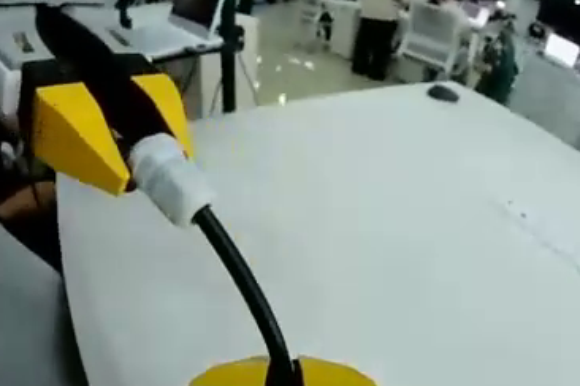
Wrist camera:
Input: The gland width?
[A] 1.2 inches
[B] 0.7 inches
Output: [B] 0.7 inches
